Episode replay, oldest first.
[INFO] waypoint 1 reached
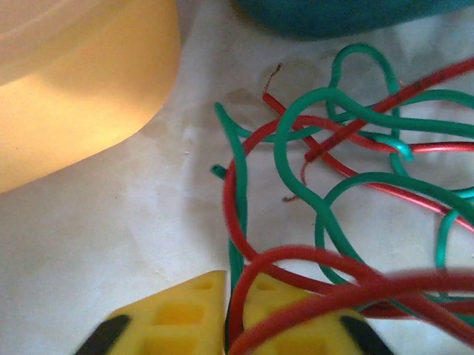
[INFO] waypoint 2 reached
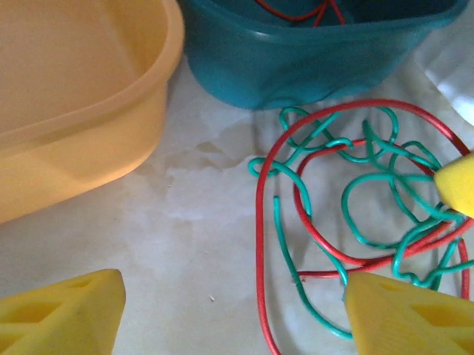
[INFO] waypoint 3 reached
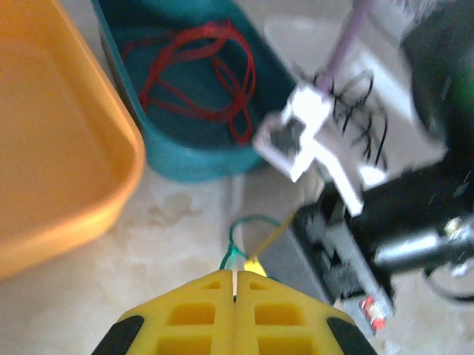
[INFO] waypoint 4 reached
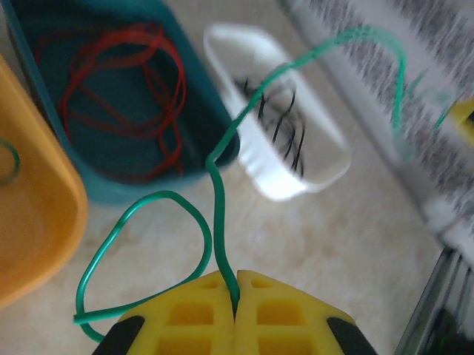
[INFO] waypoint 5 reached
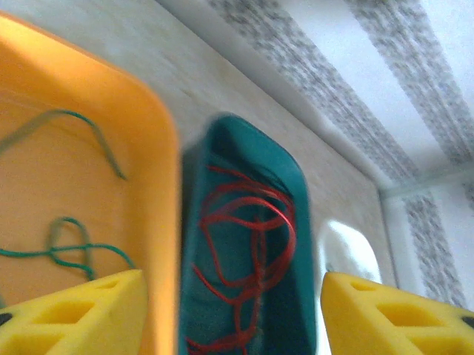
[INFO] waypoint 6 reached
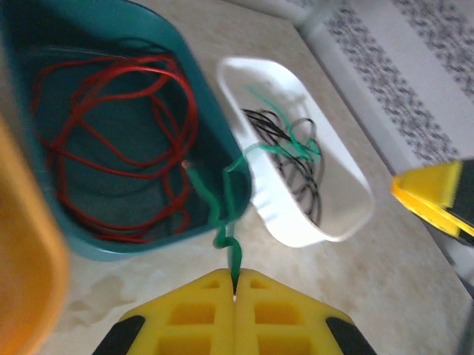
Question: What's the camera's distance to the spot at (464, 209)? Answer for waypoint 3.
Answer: 14.1 centimetres

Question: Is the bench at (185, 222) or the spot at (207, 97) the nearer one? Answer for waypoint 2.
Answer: the bench at (185, 222)

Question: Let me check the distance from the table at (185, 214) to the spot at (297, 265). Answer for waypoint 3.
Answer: 10.6 centimetres

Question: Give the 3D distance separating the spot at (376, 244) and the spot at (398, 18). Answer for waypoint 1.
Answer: 8.8 centimetres

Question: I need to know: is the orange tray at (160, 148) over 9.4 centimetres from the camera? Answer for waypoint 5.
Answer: yes

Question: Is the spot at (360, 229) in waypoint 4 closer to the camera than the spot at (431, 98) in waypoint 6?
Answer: yes

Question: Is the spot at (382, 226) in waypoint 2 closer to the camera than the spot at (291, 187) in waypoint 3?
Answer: yes

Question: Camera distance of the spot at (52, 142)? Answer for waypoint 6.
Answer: 23.9 centimetres

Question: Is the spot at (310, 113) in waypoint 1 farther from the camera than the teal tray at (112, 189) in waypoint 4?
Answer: no

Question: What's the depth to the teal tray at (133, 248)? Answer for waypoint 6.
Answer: 17.7 centimetres

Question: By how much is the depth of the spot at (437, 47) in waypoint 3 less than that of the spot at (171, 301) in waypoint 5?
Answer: 7.1 centimetres

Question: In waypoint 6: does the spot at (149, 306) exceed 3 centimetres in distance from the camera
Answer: yes

